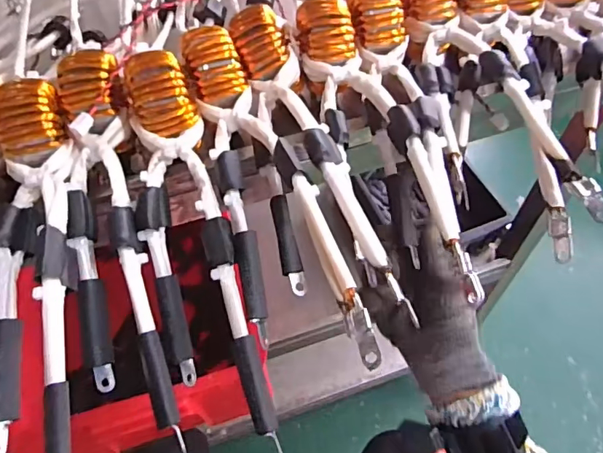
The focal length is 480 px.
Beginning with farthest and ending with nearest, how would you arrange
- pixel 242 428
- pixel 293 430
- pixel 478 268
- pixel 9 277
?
pixel 293 430
pixel 242 428
pixel 478 268
pixel 9 277

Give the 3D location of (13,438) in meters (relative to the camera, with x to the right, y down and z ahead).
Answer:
(-0.314, 0.231, 0.526)

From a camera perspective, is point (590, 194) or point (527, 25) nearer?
point (590, 194)

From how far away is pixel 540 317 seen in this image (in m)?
1.190

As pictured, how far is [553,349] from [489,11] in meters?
1.003

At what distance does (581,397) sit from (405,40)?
1.082 metres

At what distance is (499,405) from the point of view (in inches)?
13.33

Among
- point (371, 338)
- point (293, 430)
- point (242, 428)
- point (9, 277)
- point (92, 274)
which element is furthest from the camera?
point (293, 430)

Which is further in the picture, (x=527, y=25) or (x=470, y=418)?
(x=527, y=25)

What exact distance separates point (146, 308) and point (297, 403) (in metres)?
0.760

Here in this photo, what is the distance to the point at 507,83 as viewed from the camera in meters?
0.356

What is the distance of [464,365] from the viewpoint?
1.139 feet

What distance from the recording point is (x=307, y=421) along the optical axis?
1.131 meters

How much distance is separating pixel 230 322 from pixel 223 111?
0.162m

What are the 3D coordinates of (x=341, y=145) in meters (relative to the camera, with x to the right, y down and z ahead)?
(0.030, -0.060, 0.356)

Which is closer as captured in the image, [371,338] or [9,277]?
[371,338]

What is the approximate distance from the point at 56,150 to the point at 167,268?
0.116m

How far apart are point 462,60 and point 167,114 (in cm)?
25.0

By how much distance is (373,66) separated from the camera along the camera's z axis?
0.402 meters

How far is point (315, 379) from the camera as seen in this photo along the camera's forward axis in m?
1.072

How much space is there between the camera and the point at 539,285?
1198mm

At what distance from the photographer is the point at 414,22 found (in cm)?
42.1

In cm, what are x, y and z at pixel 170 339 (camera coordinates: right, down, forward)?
(-8.8, 7.6, 32.1)
